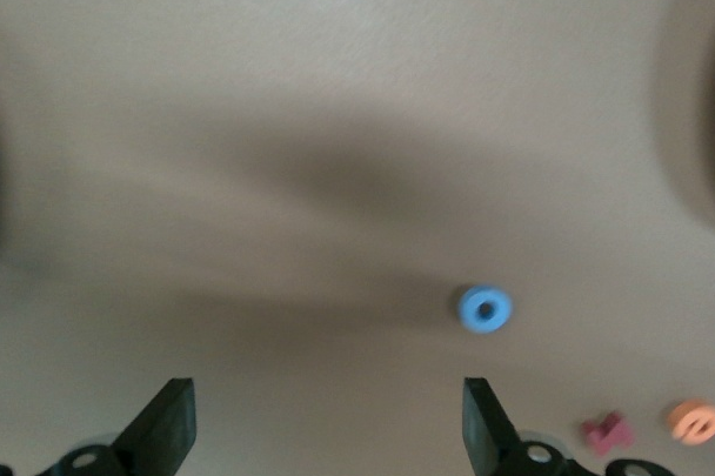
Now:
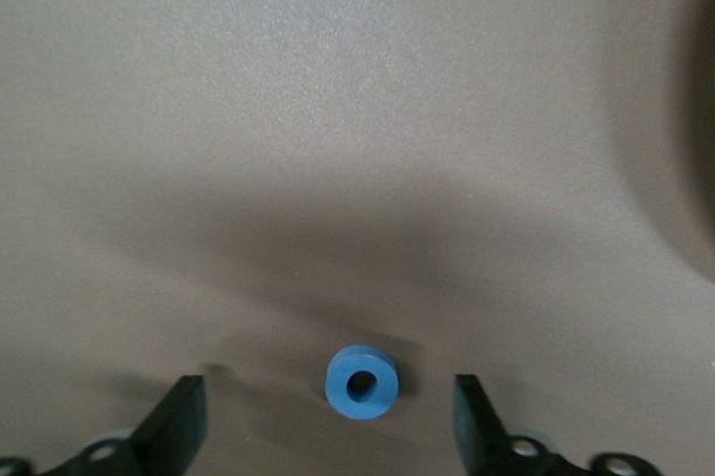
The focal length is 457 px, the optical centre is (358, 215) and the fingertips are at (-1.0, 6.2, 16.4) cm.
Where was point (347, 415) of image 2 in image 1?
[472, 330]
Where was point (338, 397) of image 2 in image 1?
[469, 319]
